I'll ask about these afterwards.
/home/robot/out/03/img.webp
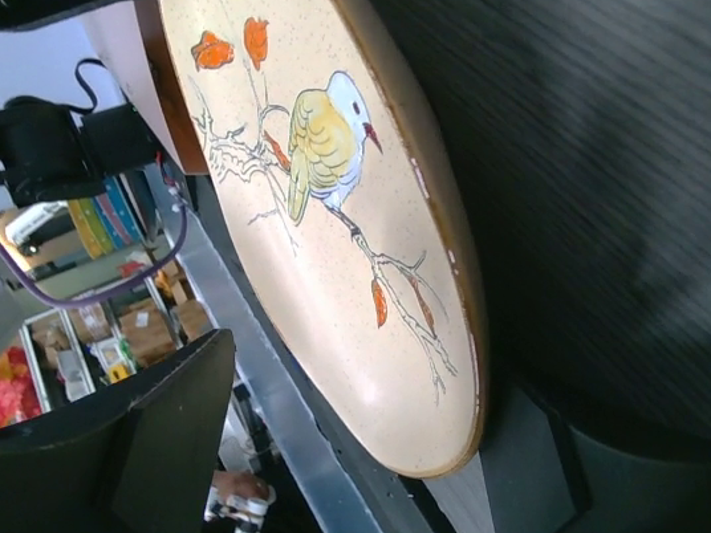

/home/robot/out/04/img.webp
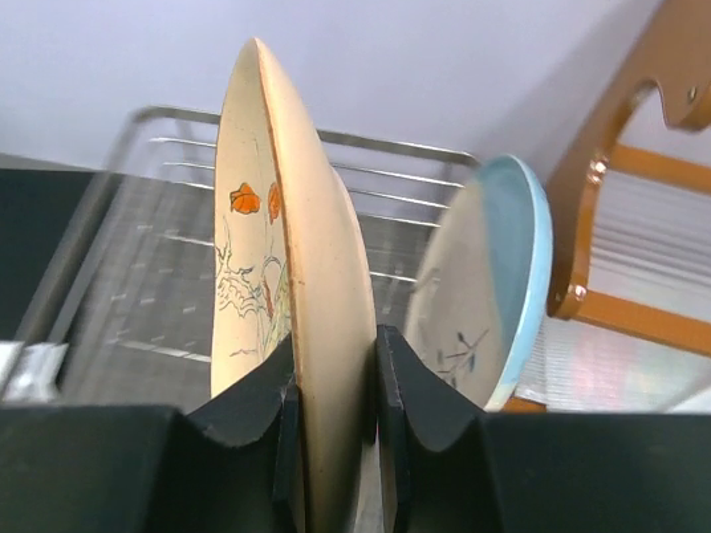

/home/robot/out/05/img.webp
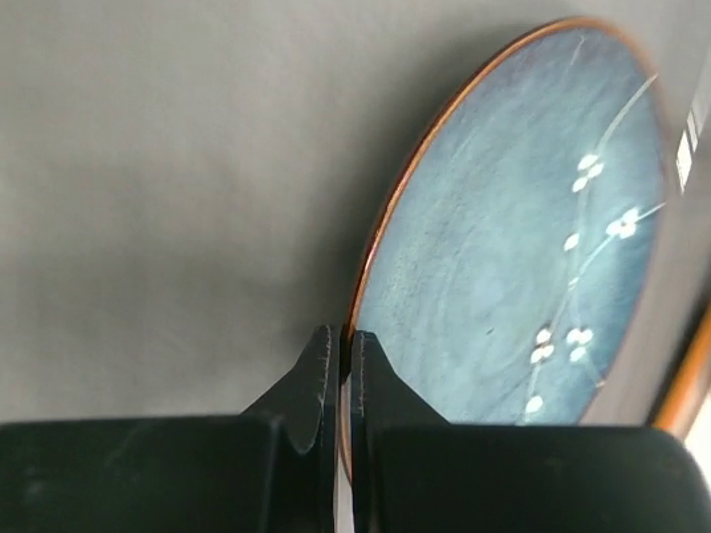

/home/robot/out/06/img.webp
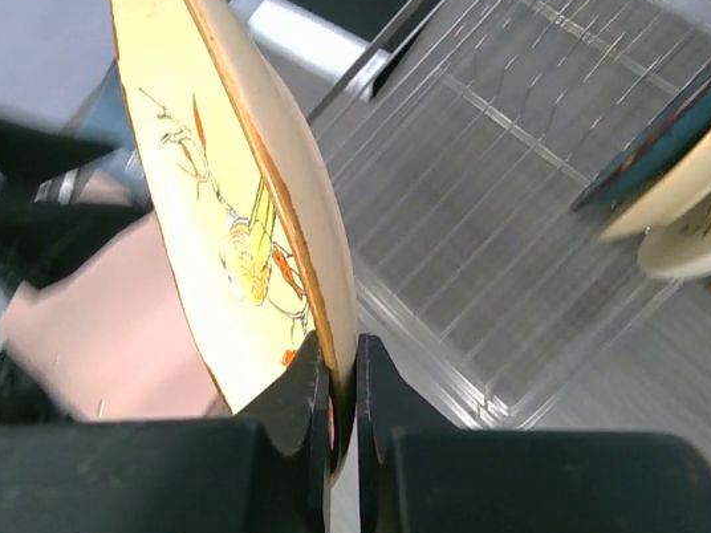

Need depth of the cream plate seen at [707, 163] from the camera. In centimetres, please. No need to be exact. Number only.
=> 29
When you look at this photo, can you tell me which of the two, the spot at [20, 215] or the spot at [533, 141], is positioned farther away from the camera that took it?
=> spot at [533, 141]
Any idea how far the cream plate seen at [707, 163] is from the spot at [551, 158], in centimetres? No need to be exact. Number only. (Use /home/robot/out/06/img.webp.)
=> 21
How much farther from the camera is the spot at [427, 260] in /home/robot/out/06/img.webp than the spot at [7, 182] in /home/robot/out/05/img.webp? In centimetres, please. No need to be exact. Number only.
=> 40
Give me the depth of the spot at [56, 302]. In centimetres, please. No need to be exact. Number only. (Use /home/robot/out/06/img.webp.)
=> 63
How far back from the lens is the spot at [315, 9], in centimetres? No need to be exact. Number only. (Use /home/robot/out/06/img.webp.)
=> 59
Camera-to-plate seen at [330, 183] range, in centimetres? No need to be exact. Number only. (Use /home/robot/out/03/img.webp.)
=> 17
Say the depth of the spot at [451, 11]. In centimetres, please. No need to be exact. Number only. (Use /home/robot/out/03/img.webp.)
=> 11
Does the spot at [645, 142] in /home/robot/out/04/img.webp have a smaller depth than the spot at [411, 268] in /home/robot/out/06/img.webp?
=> yes
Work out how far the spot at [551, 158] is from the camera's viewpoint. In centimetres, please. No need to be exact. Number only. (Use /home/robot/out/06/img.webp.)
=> 49
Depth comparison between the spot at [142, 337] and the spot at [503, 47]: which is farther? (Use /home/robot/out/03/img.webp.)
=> spot at [142, 337]
